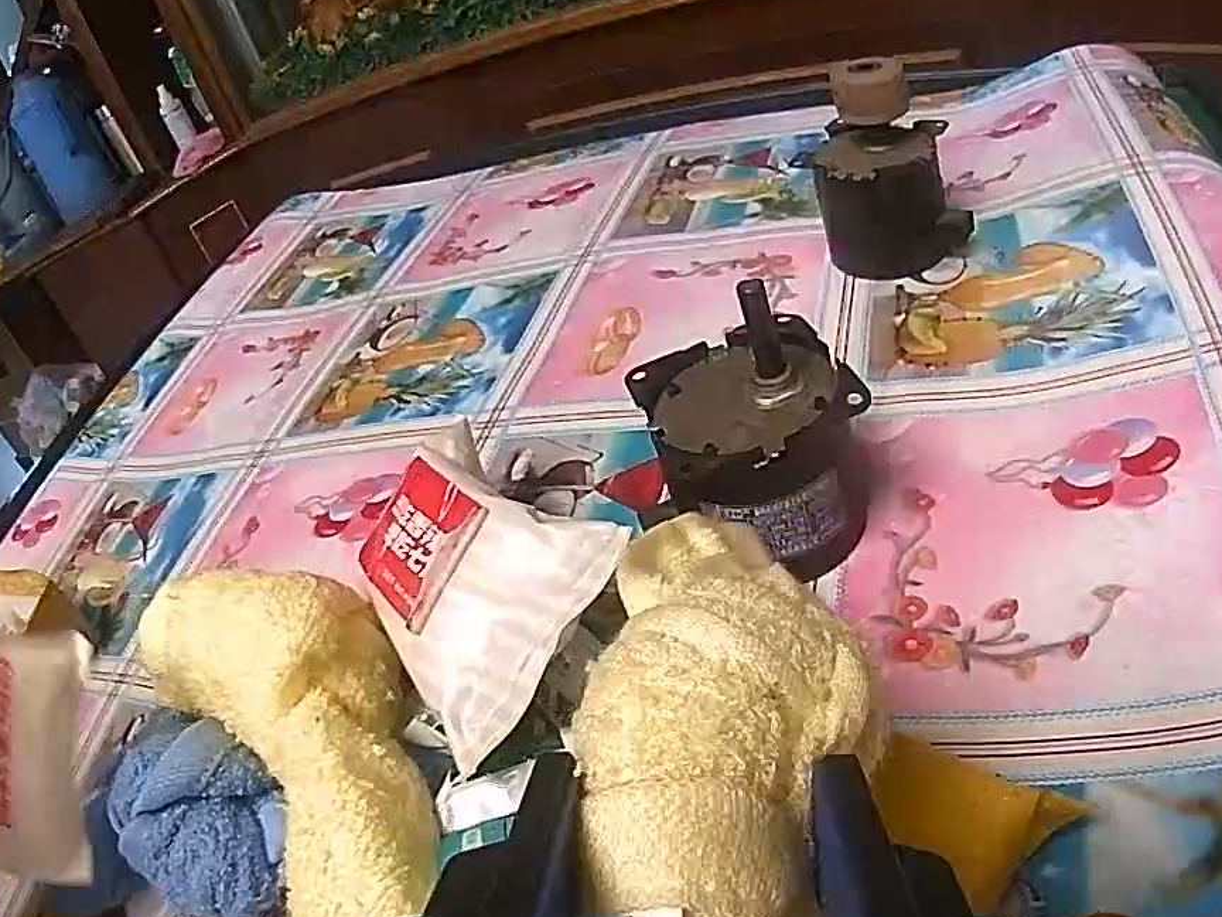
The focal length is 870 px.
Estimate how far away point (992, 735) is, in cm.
22.1
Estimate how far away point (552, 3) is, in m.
1.15
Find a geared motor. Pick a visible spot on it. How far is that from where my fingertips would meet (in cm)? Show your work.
Where the fingertips would meet: at (697, 791), depth ≈ 12.9 cm
Geared motor: at (761, 449), depth ≈ 23.8 cm
Forward = object depth − fingertip depth = 23.8 − 12.9 = 10.9 cm
Right of the fingertips ≈ 1.8 cm
Down from the fingertips ≈ -6.5 cm
Straight-line distance = √(forward² + right² + down²) = √(10.9² + 1.8² + (-6.5)²) = 12.8 cm
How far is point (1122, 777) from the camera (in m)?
0.20
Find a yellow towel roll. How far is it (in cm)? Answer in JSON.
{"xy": [309, 711], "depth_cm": 21.4}
